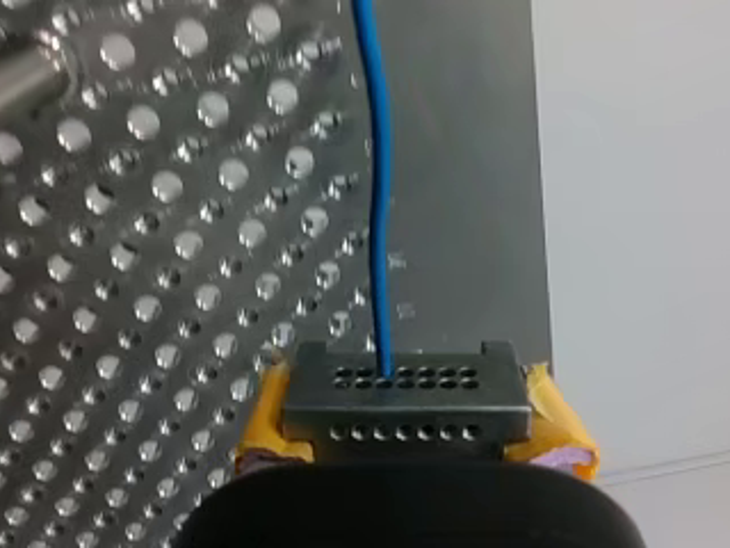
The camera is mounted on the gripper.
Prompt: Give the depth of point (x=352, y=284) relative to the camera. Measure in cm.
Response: 22.8 centimeters

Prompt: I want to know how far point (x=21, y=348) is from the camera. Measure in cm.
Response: 23.3 centimeters

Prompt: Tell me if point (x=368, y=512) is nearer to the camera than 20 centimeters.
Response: yes

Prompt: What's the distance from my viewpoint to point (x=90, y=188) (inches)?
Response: 8.2 inches

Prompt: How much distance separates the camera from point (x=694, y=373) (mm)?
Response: 1067 millimeters

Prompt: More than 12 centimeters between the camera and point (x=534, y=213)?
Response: yes

